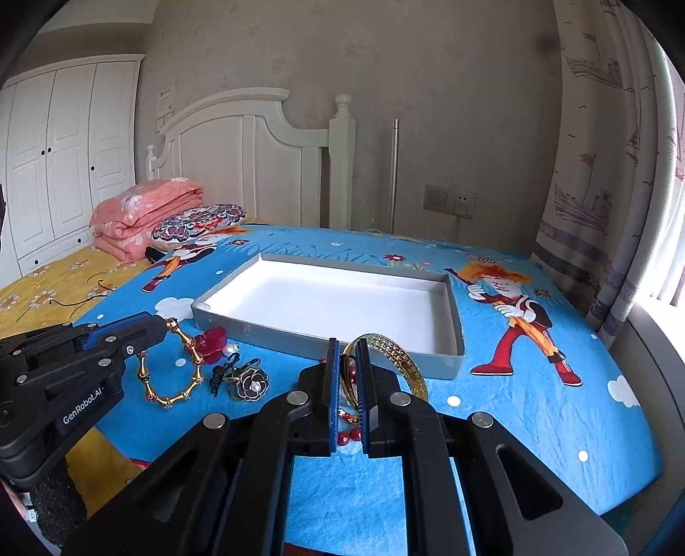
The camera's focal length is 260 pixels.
Prompt: What's the depth to the spot at (302, 480)? Roughly is fine.
Response: 14 centimetres

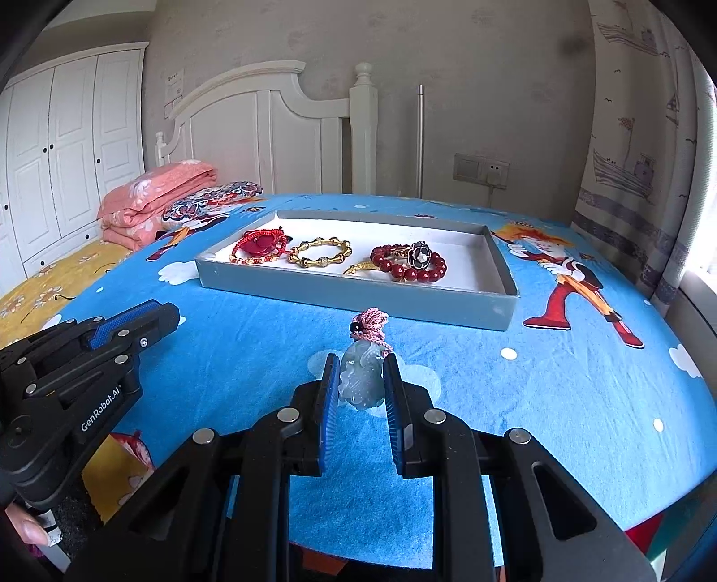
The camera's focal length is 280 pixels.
Prompt: What's the depth to the spot at (422, 445)? Roughly is fine.
Response: 7 centimetres

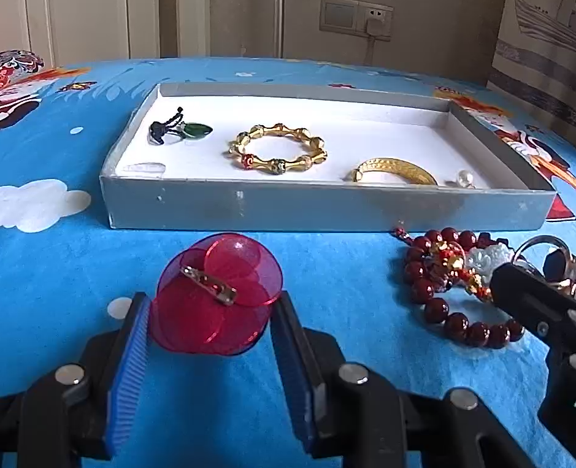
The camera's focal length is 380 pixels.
Prompt: What's the depth to the spot at (369, 100)? Roughly is fine.
Response: 34 centimetres

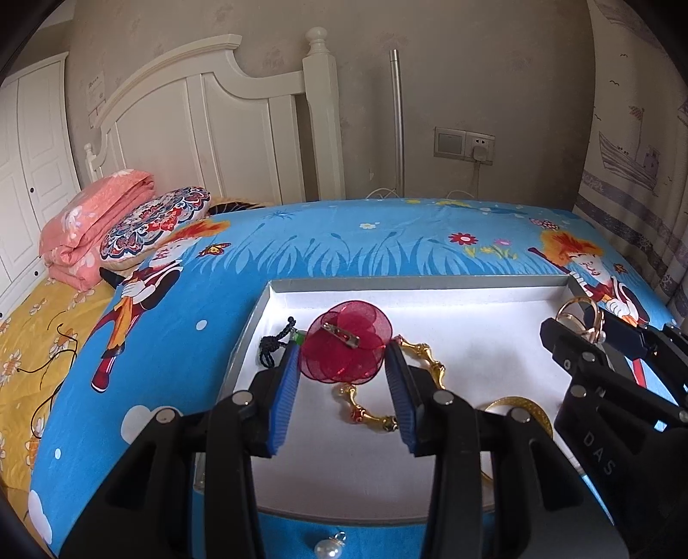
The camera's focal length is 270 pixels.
Prompt: What's the depth to the spot at (354, 295)? Roughly is fine.
Response: 22 centimetres

